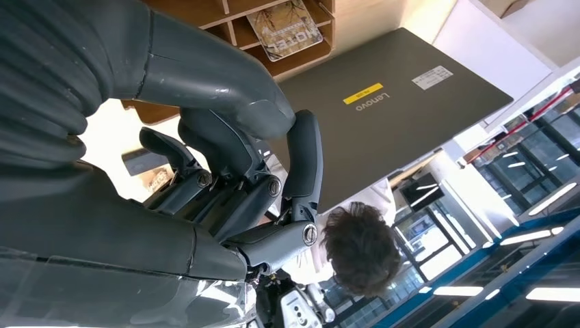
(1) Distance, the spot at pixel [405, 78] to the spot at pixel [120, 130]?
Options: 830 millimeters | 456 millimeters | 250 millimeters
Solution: 456 millimeters
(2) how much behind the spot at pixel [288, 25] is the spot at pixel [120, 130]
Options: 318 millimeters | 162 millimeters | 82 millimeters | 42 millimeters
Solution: 162 millimeters
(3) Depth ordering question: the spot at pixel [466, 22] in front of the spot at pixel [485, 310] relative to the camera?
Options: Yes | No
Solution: Yes
